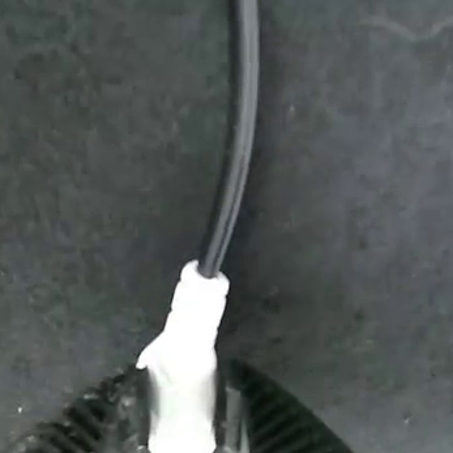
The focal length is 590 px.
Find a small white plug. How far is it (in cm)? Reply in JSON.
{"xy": [179, 359], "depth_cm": 11.6}
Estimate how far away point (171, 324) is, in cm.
11.5
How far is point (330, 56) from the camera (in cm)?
9.1
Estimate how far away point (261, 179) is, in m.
0.104
